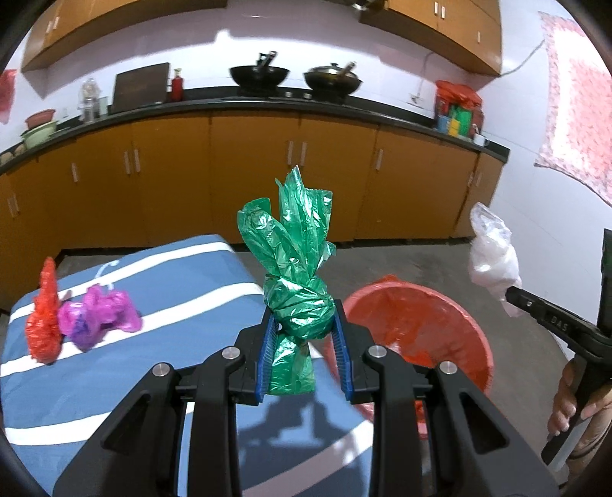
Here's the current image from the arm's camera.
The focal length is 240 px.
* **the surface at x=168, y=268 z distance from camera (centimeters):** 36
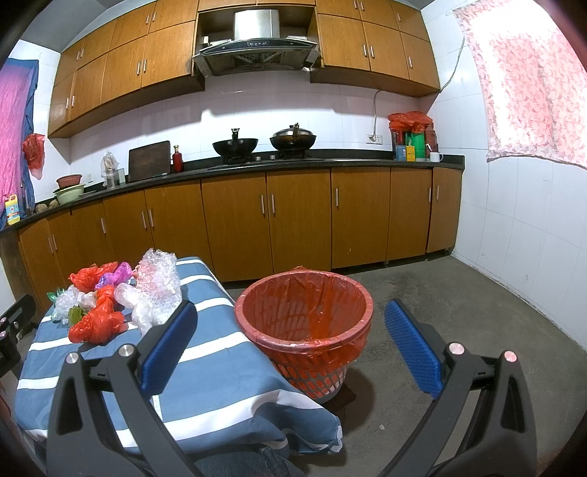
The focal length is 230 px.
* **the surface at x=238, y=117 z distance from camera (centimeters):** 160
